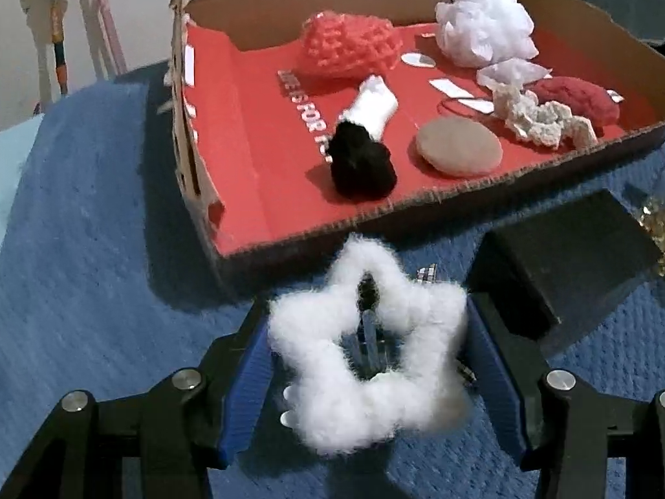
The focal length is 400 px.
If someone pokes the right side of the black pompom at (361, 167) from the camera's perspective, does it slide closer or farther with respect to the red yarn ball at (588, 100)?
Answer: Farther
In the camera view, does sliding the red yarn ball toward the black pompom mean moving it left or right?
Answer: Left
